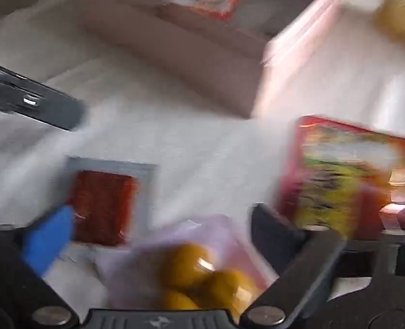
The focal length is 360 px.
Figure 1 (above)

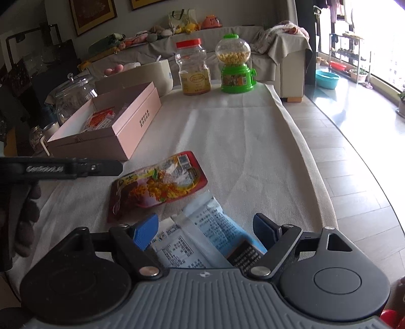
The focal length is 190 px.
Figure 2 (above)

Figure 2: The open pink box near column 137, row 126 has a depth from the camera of 12.7 in.
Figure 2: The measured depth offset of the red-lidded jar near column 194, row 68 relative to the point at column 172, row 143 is 4.5 in.
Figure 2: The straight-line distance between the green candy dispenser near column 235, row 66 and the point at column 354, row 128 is 53.7 in.
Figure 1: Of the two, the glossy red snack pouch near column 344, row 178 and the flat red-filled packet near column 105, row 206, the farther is the glossy red snack pouch.
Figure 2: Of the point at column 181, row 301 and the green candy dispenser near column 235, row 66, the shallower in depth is the point at column 181, row 301.
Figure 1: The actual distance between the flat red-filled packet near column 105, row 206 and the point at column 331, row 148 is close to 6.5 in.
